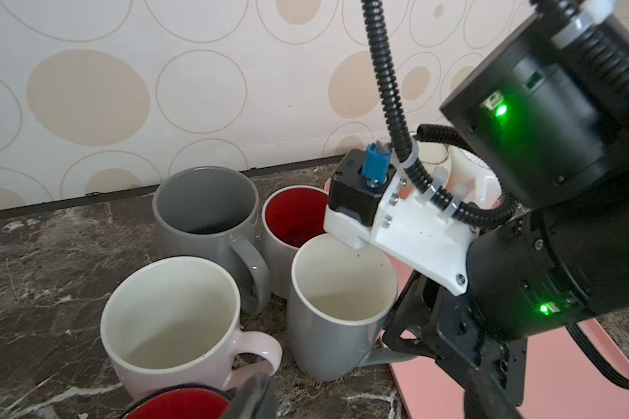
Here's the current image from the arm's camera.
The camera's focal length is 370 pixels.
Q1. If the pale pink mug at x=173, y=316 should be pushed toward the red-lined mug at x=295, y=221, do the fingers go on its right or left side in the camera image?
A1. Left

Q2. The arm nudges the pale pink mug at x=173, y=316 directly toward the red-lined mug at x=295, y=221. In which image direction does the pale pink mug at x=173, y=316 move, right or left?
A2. Right

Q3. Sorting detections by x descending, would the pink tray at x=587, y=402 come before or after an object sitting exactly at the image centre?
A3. Before

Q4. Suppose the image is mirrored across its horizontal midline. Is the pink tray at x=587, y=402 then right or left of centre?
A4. Right

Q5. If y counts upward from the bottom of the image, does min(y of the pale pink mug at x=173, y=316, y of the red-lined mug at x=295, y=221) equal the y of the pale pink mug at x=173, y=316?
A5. Yes

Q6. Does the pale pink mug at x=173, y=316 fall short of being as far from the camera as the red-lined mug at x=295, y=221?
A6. Yes

